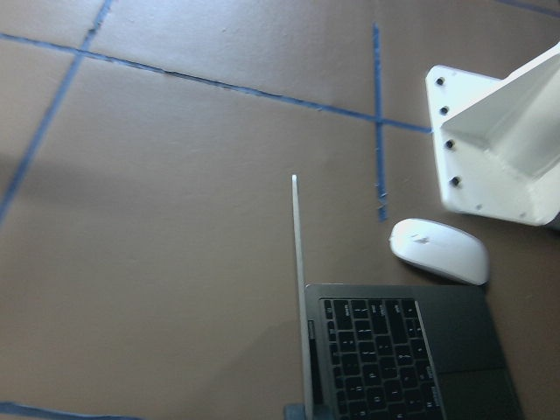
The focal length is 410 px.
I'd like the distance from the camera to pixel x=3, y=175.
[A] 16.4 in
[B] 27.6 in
A
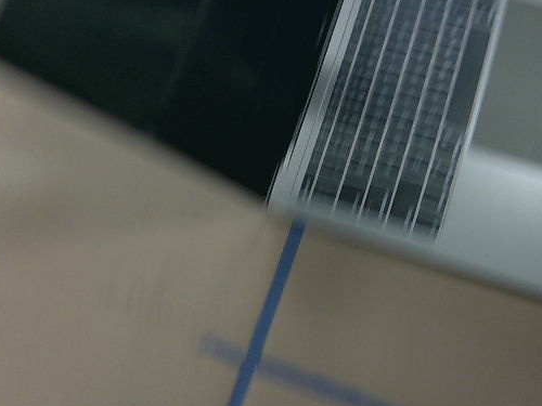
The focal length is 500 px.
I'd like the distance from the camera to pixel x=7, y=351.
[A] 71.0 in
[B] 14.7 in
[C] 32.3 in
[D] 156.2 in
B
